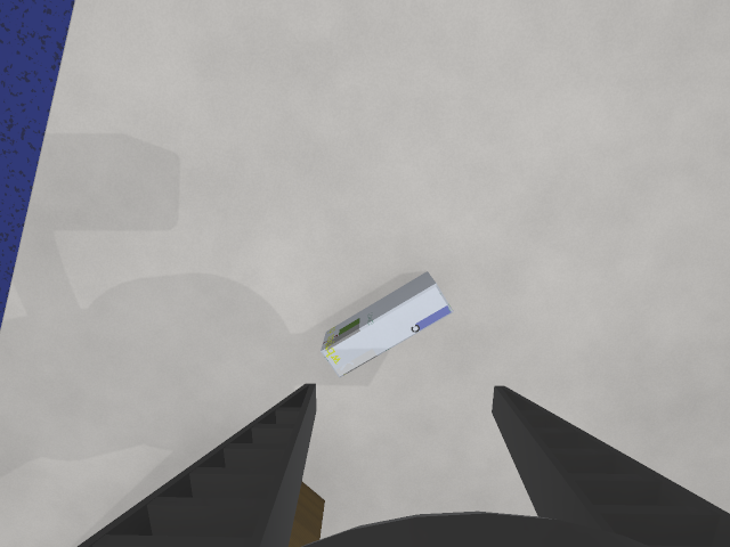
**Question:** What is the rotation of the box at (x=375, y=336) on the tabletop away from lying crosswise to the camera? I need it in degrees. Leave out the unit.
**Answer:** 32

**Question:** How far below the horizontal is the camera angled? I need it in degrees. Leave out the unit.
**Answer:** 77

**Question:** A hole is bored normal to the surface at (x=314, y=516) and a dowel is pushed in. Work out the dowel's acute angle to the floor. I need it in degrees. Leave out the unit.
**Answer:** 0

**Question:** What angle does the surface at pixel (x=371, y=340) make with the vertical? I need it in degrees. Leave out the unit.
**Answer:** 90

